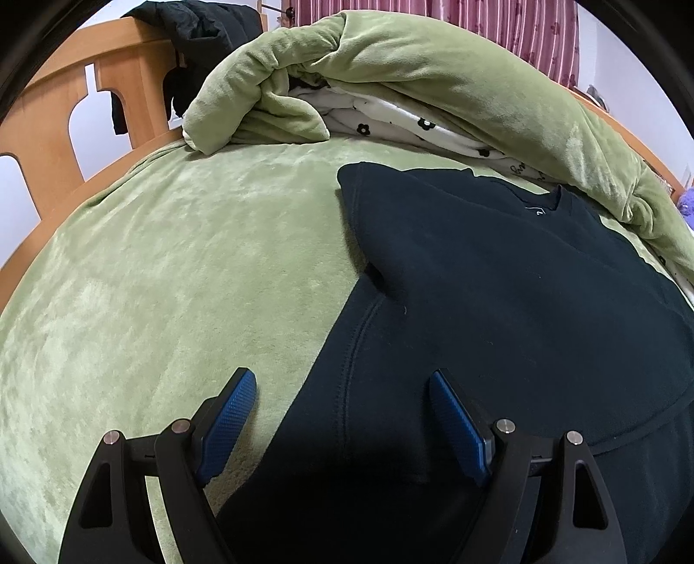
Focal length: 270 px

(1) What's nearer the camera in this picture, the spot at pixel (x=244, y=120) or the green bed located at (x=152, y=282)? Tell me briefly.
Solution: I'd say the green bed located at (x=152, y=282).
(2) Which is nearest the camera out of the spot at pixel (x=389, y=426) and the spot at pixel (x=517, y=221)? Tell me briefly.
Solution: I'd say the spot at pixel (x=389, y=426).
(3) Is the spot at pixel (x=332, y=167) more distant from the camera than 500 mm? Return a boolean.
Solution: False
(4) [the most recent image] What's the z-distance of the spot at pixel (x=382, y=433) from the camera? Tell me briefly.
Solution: 107 mm from the camera.
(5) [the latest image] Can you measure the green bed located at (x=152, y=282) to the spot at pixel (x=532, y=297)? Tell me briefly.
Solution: I get 290 mm.
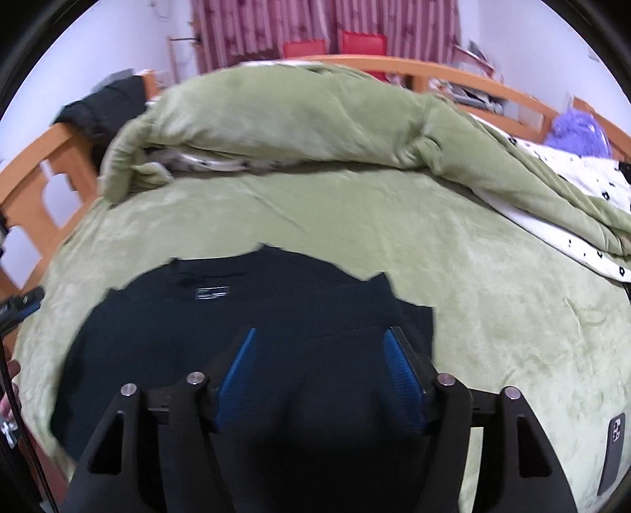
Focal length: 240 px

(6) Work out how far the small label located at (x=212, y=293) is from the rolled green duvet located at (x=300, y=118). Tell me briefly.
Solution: It's about 377 mm.
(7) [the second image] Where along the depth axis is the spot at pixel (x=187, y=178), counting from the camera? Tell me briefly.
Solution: It's about 576 mm away.
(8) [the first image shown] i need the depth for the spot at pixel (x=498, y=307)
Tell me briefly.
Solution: Depth: 145 mm.
